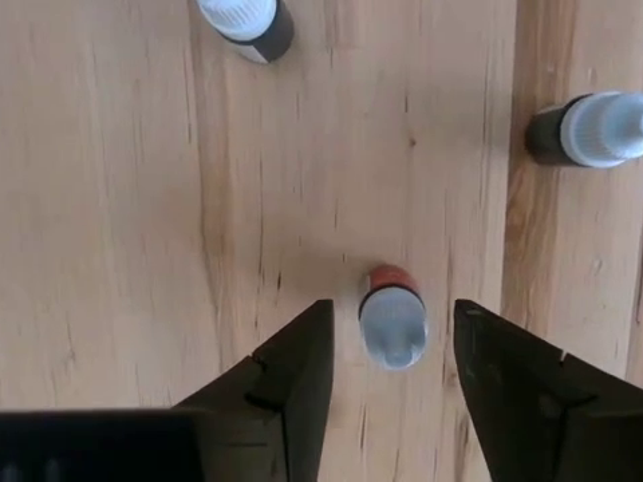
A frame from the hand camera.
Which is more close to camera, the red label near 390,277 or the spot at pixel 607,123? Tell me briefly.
The closer one is the spot at pixel 607,123.
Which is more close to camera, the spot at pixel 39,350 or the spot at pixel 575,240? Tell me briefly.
The closer one is the spot at pixel 575,240.
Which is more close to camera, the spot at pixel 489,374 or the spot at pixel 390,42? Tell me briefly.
The closer one is the spot at pixel 489,374.
